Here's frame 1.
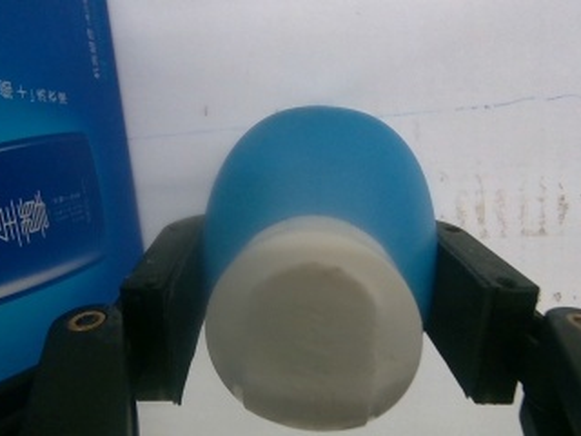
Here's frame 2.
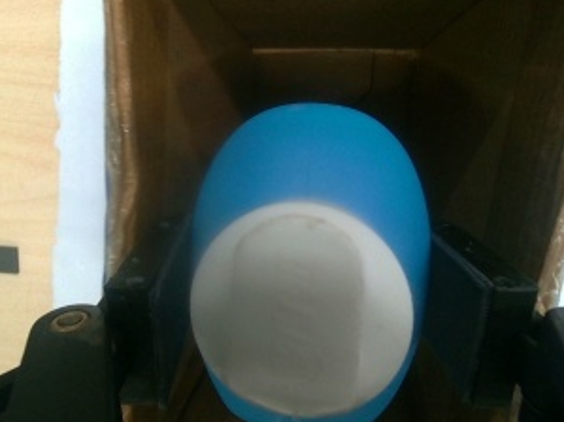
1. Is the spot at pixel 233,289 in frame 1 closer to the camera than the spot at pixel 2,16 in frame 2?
Yes.
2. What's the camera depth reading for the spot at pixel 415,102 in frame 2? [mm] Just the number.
230
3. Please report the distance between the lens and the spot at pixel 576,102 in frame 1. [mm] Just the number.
219
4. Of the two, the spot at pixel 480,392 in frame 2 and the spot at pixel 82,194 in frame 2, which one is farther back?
spot at pixel 82,194 in frame 2
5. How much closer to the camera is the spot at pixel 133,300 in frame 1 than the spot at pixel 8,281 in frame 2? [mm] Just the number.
223
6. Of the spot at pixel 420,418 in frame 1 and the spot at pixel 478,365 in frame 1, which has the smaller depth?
spot at pixel 478,365 in frame 1
